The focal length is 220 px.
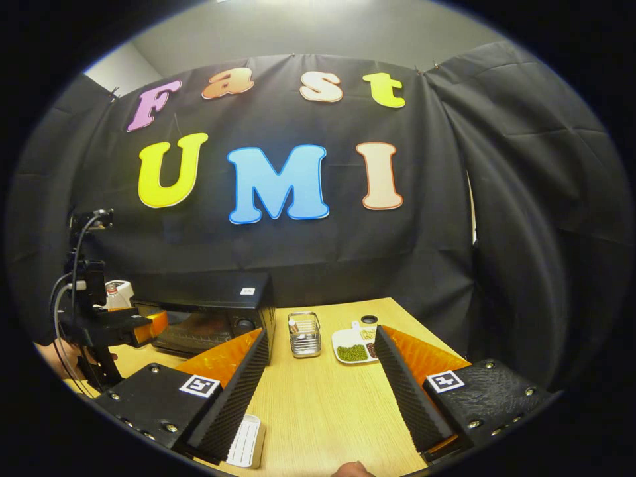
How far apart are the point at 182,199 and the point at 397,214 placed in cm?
79.0

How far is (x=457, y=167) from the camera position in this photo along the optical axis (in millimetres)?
704

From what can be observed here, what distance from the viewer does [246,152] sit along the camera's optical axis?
661mm

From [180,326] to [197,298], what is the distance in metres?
0.088

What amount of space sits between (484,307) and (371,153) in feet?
2.747

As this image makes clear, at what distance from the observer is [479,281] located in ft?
2.253

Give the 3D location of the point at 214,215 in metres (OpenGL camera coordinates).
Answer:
(-0.362, 0.092, -0.679)

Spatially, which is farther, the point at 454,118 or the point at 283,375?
the point at 454,118

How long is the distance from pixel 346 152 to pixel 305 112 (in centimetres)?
23.9

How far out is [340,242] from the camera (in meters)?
0.728

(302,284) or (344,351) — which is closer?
(344,351)

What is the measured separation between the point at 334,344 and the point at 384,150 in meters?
0.740

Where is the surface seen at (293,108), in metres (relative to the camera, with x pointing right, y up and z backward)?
(-0.091, 0.557, -0.660)

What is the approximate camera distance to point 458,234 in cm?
72.3

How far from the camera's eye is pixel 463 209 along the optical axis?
2.348 ft

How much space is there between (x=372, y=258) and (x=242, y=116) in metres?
0.779

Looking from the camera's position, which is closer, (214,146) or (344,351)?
(344,351)

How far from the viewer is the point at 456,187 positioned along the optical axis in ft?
2.349

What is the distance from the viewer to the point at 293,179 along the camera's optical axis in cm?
68.7

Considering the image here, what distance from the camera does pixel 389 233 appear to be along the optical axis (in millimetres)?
742

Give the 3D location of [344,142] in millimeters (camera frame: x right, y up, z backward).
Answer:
(96, 391, -692)
